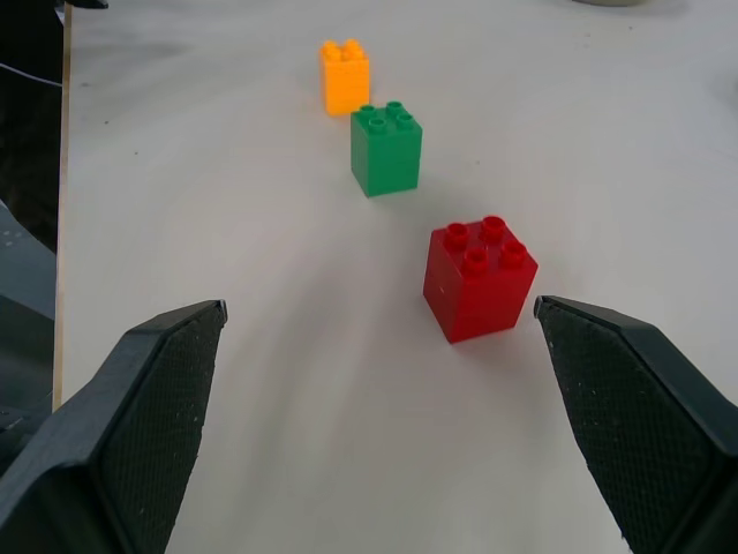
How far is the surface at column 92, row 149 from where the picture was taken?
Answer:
299 mm
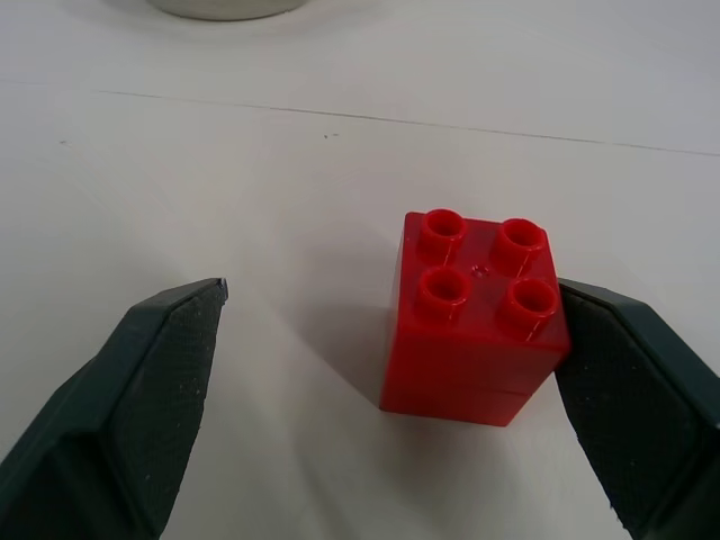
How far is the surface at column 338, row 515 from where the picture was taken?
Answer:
95 mm
